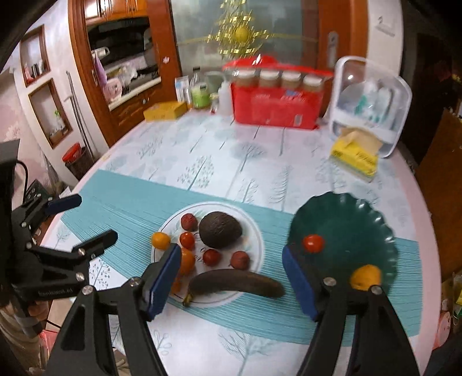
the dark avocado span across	0.062 meters
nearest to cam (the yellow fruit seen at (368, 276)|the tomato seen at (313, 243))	the yellow fruit
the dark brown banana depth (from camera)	0.231 meters
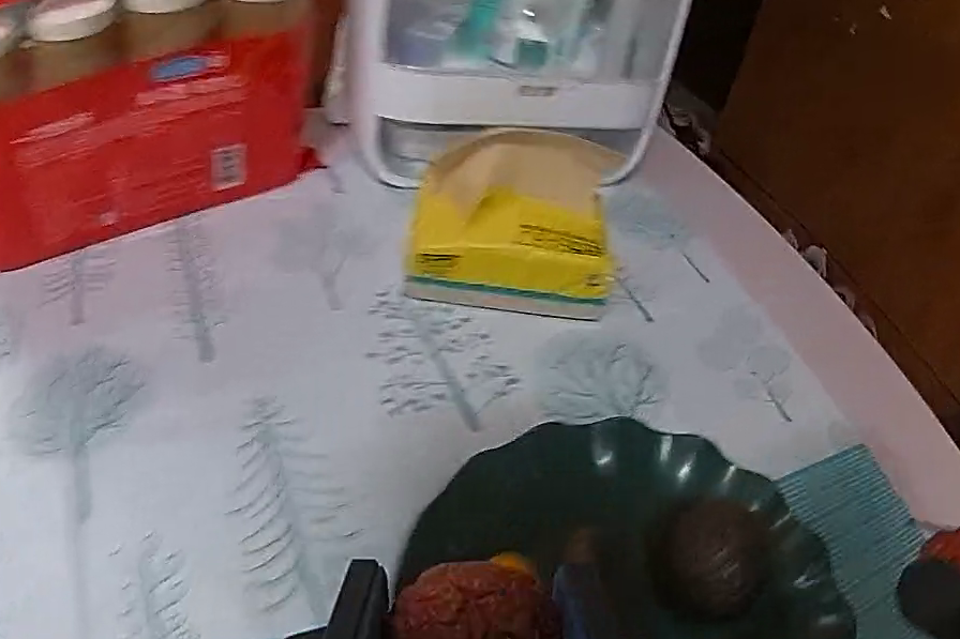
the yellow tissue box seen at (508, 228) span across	0.128 meters
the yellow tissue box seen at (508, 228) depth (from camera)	0.407 meters
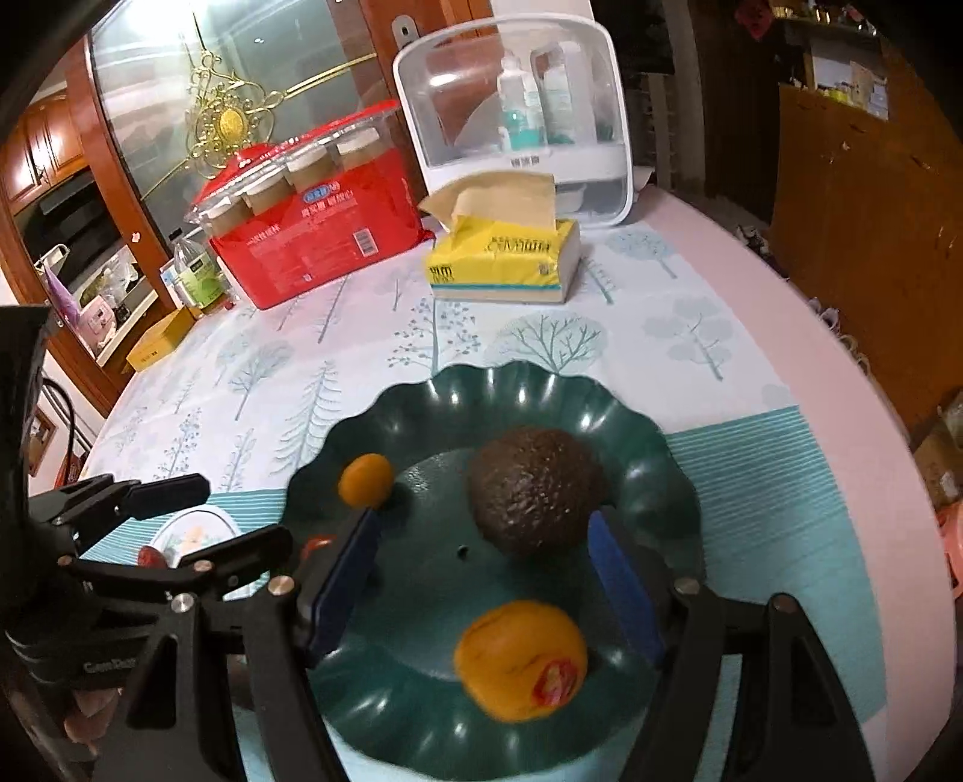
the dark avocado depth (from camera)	0.142 meters
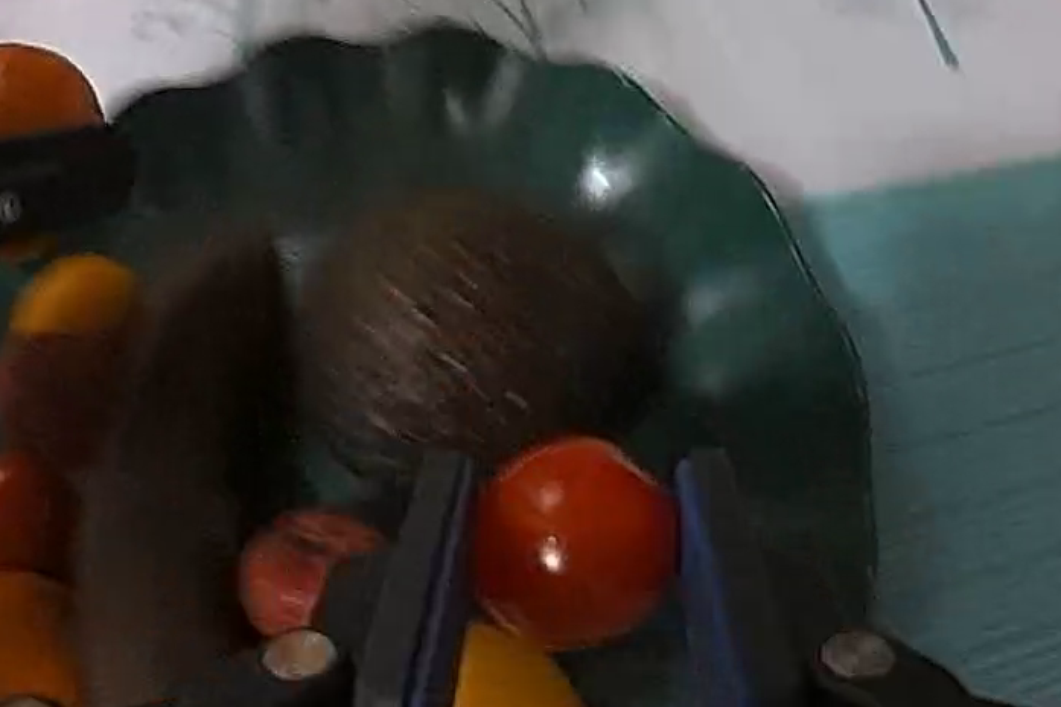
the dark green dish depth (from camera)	0.242 meters
